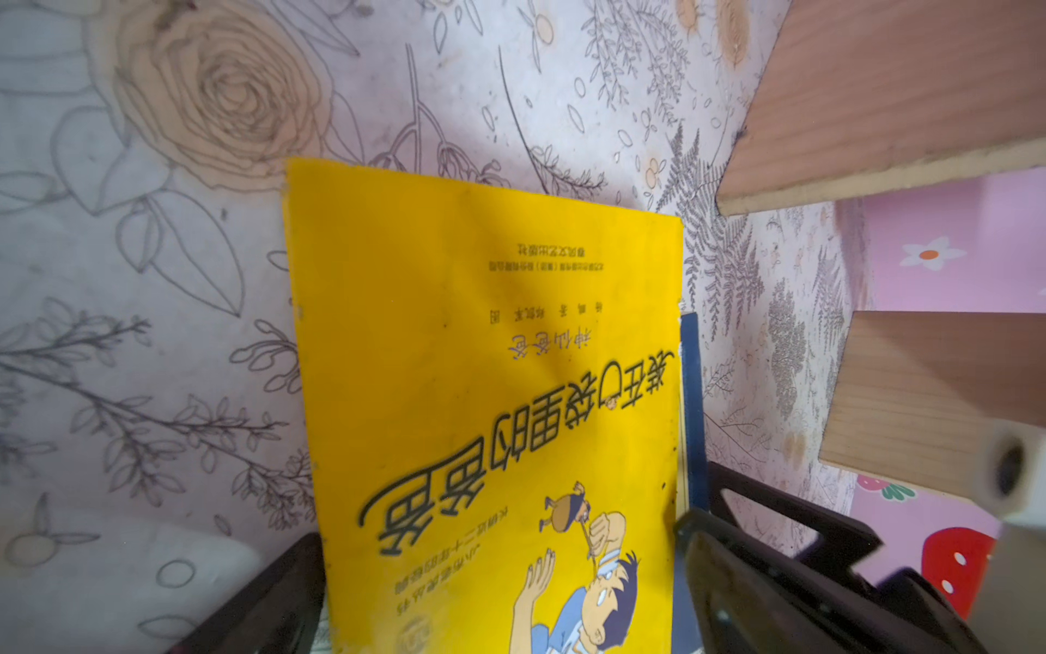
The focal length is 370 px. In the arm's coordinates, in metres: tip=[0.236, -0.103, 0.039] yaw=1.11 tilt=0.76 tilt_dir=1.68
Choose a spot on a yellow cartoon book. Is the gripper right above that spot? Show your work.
Yellow cartoon book: pixel (486, 350)
Where the gripper would land: (480, 536)
Gap right in the image ≈ 0.002 m
Gap up in the image ≈ 0.048 m
Image right, in the arm's axes = (cos(yaw), sin(yaw)) = (cos(1.11), sin(1.11)) = (0.445, 0.896)
Image up, in the arm's axes = (-sin(yaw), cos(yaw)) = (-0.896, 0.445)
Move = gap right · image right + gap up · image up = 0.002 · (0.445, 0.896) + 0.048 · (-0.896, 0.445) = (-0.042, 0.023) m
Goal = tip + move = (0.236, -0.103) + (-0.042, 0.023) = (0.194, -0.080) m
Distance to move = √((-0.042)² + 0.023²) = 0.048 m
Lined up (within 0.02 m)? 0.048 ≥ 0.02, so no
